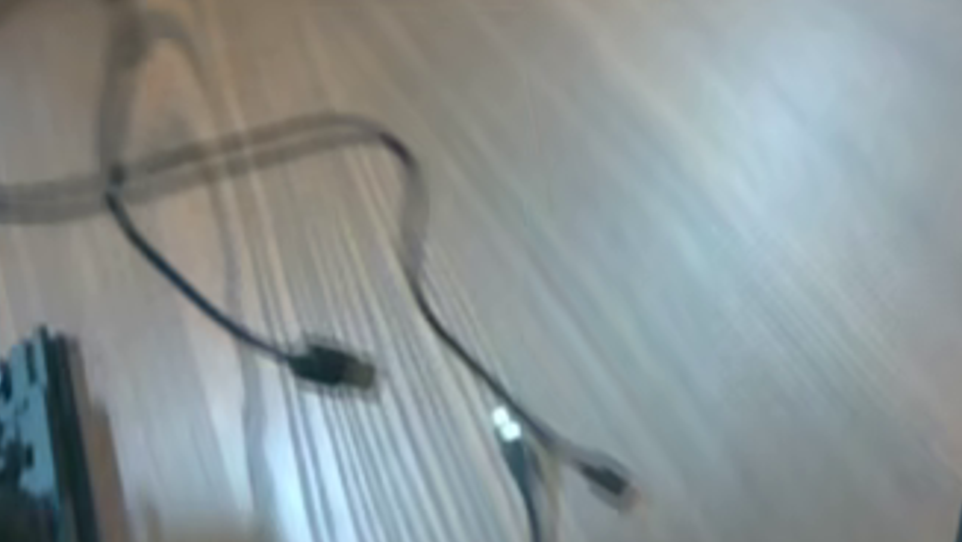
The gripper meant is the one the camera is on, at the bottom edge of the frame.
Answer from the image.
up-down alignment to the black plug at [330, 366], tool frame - 0.204 m down.
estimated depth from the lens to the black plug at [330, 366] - 0.470 m.
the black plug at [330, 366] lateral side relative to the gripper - Left.
